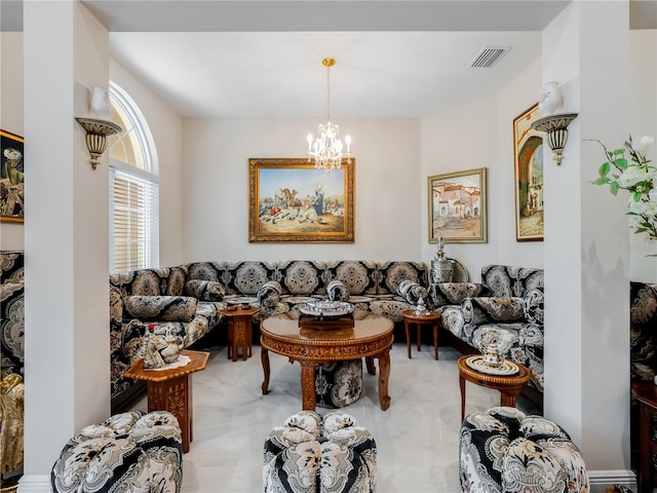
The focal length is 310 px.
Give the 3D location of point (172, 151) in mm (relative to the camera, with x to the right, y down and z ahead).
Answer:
(-2399, -1465, 4820)

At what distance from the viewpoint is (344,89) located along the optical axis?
13.5ft

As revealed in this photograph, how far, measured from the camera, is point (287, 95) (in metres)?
4.26

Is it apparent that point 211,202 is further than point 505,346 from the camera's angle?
Yes

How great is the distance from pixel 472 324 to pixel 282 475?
2345 millimetres

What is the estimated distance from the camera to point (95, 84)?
1766 millimetres

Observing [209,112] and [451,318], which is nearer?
[451,318]

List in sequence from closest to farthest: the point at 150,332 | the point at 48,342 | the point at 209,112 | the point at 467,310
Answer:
1. the point at 48,342
2. the point at 150,332
3. the point at 467,310
4. the point at 209,112

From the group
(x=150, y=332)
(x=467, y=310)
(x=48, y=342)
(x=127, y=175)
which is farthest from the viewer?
(x=127, y=175)

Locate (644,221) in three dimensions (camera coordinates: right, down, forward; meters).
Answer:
(1.40, -0.11, 1.39)

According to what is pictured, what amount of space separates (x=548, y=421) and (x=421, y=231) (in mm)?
3758

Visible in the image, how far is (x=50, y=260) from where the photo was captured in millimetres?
1614

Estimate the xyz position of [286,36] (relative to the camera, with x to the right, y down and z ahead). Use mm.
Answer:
(-394, -1988, 2959)

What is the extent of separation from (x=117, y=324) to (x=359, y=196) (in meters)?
3.84

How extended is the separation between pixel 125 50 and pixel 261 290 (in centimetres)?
297

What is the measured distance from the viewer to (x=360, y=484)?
4.35 feet

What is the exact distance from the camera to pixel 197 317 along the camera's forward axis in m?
3.31

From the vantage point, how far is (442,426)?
228 cm

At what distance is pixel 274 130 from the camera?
5.12 meters

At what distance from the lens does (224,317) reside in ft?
13.2

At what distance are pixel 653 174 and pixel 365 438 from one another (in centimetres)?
170

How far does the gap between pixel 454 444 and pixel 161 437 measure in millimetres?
1786

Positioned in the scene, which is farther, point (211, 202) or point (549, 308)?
point (211, 202)
